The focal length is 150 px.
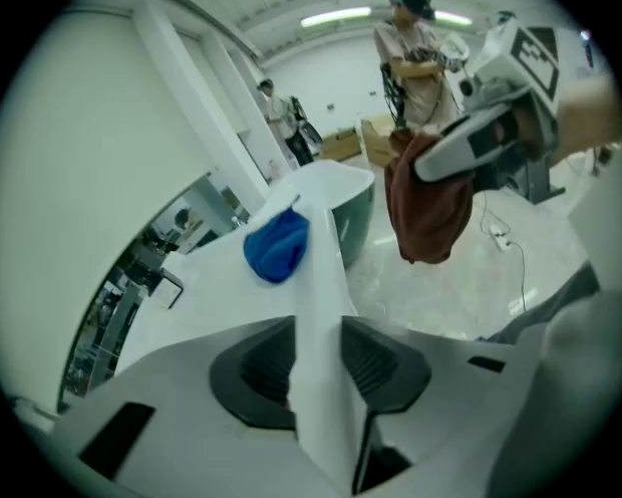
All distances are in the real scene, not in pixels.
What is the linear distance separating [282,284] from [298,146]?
227.7cm

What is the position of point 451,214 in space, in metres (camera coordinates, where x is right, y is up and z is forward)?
(0.133, 0.032, 0.109)

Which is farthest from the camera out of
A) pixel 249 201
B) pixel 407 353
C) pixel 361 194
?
pixel 249 201

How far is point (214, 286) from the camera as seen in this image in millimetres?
250

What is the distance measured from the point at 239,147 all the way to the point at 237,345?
1251 mm

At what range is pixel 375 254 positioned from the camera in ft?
3.320

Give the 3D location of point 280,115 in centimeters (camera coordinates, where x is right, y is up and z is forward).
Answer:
(-41.0, 174.0, 157.7)

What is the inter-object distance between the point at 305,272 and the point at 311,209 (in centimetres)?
11.5

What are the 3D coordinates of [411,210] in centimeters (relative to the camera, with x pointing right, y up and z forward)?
(10.3, 3.9, 13.4)

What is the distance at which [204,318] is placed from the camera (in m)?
0.212

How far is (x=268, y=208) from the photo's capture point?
1.009 m

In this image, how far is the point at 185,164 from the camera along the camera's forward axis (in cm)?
62.5

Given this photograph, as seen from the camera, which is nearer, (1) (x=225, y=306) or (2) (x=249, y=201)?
(1) (x=225, y=306)

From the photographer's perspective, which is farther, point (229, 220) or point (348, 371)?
point (229, 220)

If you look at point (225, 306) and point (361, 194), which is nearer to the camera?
point (225, 306)

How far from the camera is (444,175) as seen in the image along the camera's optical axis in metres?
0.095

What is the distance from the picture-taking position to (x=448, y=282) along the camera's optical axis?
2.263ft

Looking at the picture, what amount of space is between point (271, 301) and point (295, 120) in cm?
230.8

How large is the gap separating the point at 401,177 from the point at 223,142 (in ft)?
3.695

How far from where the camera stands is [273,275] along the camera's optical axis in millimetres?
172

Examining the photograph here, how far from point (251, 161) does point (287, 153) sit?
3.739 feet

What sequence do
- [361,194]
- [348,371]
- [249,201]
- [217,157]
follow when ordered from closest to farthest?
1. [348,371]
2. [361,194]
3. [217,157]
4. [249,201]

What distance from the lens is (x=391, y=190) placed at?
0.486 feet
